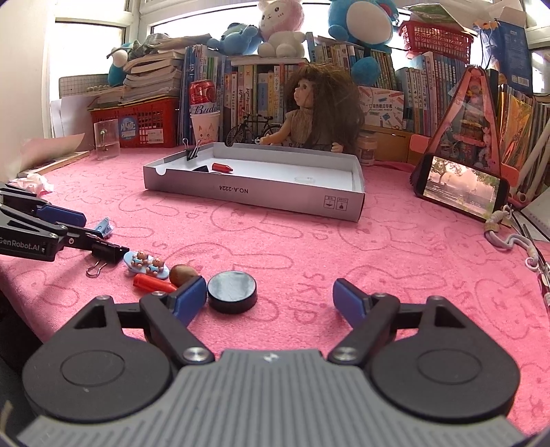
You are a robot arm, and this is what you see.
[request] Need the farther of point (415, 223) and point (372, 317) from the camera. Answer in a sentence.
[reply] The farther one is point (415, 223).
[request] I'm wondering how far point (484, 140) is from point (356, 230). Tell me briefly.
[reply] Somewhere around 311 millimetres.
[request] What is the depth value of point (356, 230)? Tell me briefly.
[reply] Close to 268 millimetres.
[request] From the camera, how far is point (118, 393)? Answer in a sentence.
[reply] The depth is 37 millimetres.
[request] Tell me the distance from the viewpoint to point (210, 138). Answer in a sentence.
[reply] It's about 626 millimetres away.
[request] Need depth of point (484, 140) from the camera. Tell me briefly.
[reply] Roughly 310 millimetres.
